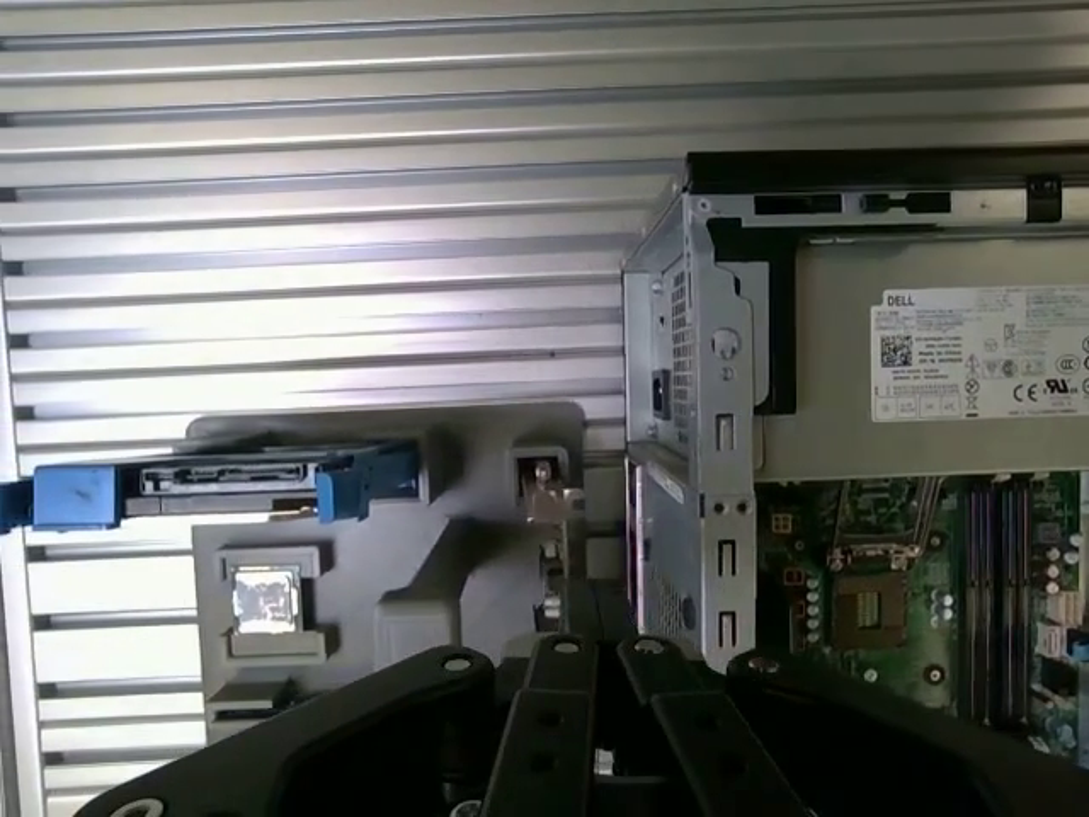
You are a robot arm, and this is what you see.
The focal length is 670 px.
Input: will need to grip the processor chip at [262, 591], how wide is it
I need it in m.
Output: Approximately 0.035 m.
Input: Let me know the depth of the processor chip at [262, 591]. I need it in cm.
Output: Close to 35.7 cm.
